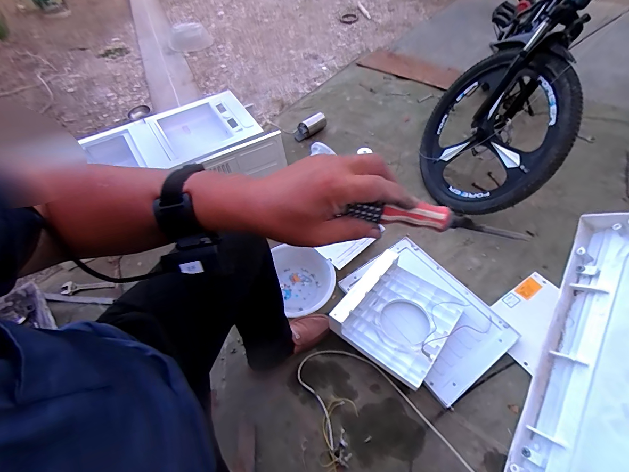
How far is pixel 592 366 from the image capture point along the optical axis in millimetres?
277

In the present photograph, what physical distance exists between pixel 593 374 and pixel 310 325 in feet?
2.229

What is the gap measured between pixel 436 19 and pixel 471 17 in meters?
0.207

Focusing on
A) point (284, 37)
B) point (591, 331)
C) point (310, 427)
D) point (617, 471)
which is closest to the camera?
point (617, 471)

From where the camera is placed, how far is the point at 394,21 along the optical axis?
2.242 m

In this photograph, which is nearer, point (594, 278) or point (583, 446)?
point (583, 446)

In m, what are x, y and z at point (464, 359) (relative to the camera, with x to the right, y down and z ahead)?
(0.399, 0.330, 0.828)

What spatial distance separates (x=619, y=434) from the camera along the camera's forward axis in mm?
245

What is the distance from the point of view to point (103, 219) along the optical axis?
291 mm

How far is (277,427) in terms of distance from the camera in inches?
29.64

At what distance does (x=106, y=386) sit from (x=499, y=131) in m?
1.223

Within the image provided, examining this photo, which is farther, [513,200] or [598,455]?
[513,200]

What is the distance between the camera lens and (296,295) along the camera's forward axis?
100.1 cm

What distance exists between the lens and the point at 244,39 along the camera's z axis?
237.5 centimetres

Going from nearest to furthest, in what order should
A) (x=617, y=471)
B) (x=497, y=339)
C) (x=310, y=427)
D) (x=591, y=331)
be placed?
(x=617, y=471) → (x=591, y=331) → (x=310, y=427) → (x=497, y=339)

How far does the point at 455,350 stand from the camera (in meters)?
0.845

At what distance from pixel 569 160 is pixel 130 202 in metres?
1.703

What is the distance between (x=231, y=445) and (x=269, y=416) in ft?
0.333

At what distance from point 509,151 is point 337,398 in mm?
907

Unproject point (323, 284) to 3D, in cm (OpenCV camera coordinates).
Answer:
(2.9, 16.0, 102.0)

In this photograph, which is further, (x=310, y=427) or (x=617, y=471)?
(x=310, y=427)

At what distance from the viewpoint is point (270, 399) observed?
2.605ft

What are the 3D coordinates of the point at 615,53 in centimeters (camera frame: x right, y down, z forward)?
(174.4, -105.4, 179.6)
